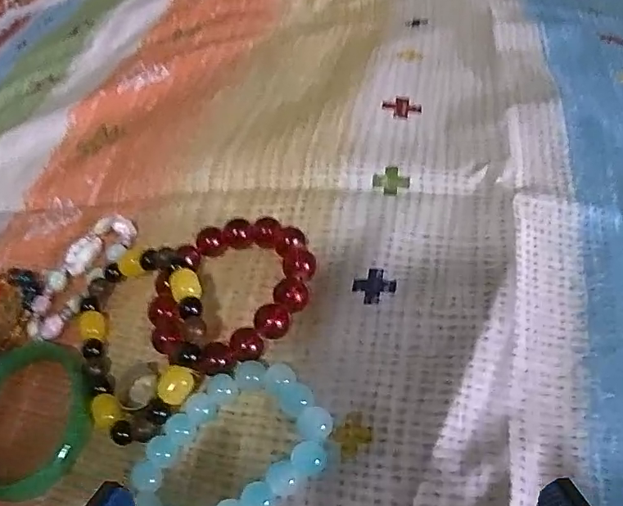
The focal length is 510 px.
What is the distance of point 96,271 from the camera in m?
0.23

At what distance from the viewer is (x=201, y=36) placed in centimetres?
37.5

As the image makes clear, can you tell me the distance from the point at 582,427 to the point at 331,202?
13.9 centimetres

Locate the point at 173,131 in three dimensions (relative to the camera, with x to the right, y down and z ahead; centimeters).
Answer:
(-8.2, -7.5, 29.0)

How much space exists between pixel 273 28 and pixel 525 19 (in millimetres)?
183

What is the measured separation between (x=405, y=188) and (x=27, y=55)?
0.49 meters

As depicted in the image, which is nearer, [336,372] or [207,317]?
[336,372]

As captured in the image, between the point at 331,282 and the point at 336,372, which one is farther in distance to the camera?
the point at 331,282

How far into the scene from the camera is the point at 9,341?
8.50 inches

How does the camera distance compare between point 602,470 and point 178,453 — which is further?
point 178,453

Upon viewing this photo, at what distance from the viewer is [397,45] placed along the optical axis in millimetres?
306

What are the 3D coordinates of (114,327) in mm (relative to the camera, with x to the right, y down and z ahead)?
(-87, 30, 209)

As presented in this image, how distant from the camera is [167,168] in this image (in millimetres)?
267

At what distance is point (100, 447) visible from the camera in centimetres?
17.3

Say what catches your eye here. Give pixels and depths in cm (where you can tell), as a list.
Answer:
- smooth green bangle (22,422)
- striped woven cloth (510,325): 16.9 cm

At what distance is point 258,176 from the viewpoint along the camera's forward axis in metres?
0.24

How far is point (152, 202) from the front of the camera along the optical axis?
25.3 centimetres

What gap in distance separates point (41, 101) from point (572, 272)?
0.41m
